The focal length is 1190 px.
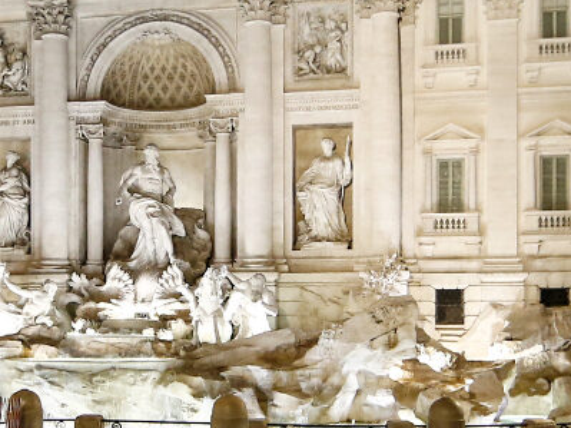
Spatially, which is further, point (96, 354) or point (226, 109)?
point (226, 109)

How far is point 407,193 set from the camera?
31.4 m

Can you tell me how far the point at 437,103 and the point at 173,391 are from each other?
38.0ft

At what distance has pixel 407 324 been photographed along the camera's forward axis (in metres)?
26.4

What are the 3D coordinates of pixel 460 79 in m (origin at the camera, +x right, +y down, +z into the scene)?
(4.47, -3.50, 31.44)

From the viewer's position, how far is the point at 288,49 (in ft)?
102

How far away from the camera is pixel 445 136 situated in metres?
31.4

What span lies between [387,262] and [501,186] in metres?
3.98

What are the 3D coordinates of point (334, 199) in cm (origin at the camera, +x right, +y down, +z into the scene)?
(121, -38, 3071)

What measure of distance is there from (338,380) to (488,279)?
7.75 metres

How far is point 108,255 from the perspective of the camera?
3227cm

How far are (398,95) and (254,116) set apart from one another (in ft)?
12.2

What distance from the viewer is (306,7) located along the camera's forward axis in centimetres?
3104

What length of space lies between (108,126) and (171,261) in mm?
4694

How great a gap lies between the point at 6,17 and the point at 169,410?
44.4 ft

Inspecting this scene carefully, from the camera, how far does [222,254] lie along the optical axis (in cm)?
3128

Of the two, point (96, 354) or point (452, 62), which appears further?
point (452, 62)

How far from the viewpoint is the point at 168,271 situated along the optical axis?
95.0ft

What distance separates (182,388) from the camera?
24.1m

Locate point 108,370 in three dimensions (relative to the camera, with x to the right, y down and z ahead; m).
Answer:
(-3.72, 3.26, 24.83)

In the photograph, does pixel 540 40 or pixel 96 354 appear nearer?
pixel 96 354
